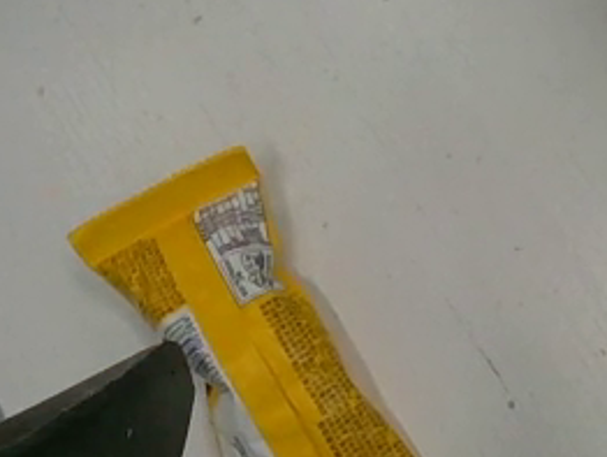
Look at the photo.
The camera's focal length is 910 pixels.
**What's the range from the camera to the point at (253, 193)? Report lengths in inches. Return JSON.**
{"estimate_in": 12.3}

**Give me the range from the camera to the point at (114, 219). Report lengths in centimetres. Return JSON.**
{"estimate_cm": 31.6}

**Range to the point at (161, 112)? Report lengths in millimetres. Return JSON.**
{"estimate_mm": 352}

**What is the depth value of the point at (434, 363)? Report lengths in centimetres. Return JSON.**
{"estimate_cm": 30.1}

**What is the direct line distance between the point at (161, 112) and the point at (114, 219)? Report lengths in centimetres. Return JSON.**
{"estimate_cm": 5.4}

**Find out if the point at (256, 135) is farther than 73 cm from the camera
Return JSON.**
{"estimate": false}

